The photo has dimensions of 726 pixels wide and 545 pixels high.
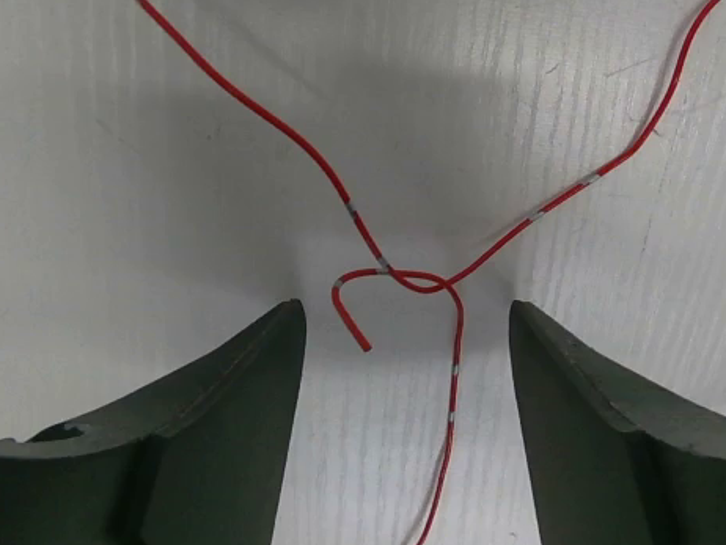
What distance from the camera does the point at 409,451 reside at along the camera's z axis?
168 mm

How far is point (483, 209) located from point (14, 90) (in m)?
0.11

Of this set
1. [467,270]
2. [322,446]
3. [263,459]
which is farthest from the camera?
[322,446]

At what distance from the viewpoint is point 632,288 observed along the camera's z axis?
149 mm

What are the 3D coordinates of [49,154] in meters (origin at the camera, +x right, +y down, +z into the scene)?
(-0.070, -0.027, 0.142)

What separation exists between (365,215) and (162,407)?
72mm

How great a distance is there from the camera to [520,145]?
13.7cm

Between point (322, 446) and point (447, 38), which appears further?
point (322, 446)

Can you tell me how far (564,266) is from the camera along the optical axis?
147 mm

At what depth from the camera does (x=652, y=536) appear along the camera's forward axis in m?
0.06

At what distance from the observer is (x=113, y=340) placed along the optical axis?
0.521 ft

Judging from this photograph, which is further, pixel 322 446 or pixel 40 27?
pixel 322 446

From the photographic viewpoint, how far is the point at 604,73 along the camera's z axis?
13.0cm

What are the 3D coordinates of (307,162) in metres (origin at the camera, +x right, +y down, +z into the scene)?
(-0.012, -0.025, 0.140)

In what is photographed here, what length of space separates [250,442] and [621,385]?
61mm

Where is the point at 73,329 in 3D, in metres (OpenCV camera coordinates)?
(-0.071, 0.014, 0.158)

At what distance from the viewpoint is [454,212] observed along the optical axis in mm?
143

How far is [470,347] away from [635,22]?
8.5 centimetres

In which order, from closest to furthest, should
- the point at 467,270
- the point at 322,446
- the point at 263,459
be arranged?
the point at 263,459, the point at 467,270, the point at 322,446

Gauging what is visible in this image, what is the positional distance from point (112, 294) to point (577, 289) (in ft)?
0.37

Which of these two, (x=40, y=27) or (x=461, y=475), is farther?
(x=461, y=475)

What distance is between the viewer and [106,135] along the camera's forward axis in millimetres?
140

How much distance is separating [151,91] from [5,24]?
0.03m
